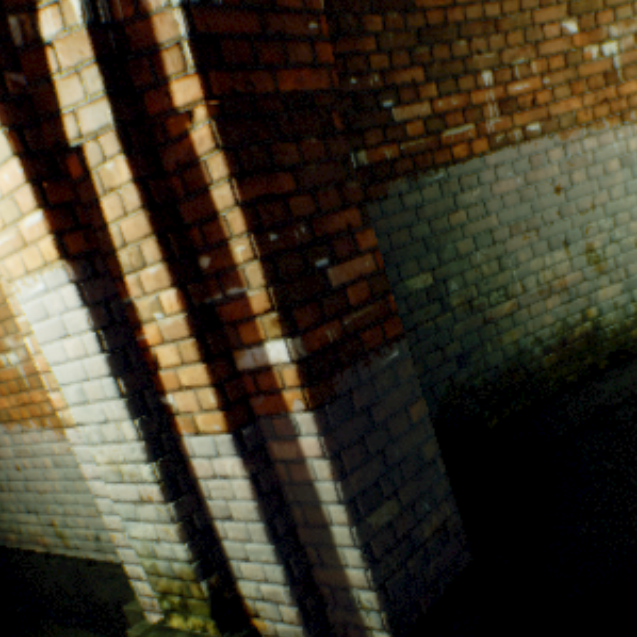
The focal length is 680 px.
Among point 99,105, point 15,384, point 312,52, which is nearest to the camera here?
point 99,105

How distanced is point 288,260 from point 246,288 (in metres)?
0.18

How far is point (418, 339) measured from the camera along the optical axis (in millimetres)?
3960

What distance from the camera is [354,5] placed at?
12.4 feet

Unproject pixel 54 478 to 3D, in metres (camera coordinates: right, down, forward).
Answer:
(-1.79, 1.12, 4.71)

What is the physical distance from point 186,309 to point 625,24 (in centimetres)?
384

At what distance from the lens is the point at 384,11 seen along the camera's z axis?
390 cm

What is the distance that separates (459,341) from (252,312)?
2.01 metres

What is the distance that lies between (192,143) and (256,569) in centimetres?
163

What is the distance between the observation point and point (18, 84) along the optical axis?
2573 millimetres

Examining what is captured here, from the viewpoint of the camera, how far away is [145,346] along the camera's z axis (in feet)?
8.86

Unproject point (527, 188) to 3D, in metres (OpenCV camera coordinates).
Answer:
(1.39, -0.83, 4.52)

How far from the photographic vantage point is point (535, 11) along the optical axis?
4.46 meters

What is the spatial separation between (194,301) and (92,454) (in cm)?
98

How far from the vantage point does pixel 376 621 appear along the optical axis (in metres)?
2.55

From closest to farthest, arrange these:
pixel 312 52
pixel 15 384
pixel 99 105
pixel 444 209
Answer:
pixel 99 105, pixel 312 52, pixel 444 209, pixel 15 384

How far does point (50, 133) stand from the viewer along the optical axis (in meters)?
2.60

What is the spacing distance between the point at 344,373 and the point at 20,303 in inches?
55.0

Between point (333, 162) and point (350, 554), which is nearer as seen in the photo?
point (350, 554)

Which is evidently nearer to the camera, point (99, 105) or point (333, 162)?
point (99, 105)

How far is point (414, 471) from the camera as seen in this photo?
2793 millimetres

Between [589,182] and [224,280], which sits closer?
[224,280]

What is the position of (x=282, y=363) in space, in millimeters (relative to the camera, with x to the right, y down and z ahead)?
(-124, 173, 2464)
